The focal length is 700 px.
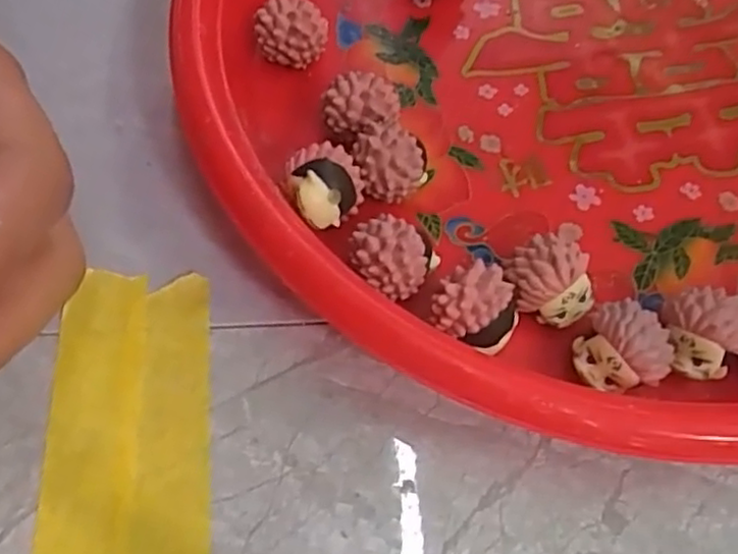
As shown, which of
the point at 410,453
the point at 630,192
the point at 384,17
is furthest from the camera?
the point at 384,17

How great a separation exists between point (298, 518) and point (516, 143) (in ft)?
0.373

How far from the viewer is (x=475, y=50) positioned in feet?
0.683

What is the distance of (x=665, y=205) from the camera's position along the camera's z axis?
0.188m

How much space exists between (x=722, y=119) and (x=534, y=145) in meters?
0.057

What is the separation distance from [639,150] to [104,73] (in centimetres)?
15.5

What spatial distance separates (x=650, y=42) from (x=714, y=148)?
1.60 inches

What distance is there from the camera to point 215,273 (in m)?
0.175

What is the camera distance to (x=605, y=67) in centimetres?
20.9

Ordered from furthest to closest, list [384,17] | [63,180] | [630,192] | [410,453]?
[384,17], [630,192], [410,453], [63,180]

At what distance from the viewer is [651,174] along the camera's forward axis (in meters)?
0.192

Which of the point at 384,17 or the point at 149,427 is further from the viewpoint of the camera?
the point at 384,17

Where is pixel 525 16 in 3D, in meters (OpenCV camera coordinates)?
(0.049, -0.082, 0.220)

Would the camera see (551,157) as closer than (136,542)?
No

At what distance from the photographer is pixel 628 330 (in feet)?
0.494

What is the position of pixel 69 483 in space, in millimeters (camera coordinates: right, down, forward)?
(-64, 44, 151)

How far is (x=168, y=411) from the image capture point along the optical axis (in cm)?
15.9

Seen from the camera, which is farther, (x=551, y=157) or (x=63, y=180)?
(x=551, y=157)

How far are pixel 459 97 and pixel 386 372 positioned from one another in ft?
0.280

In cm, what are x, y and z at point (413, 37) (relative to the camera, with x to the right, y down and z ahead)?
(1.3, -7.2, 21.0)

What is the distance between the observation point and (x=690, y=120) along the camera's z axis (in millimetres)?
201

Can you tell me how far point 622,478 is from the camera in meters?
0.156

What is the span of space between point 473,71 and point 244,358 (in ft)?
0.350
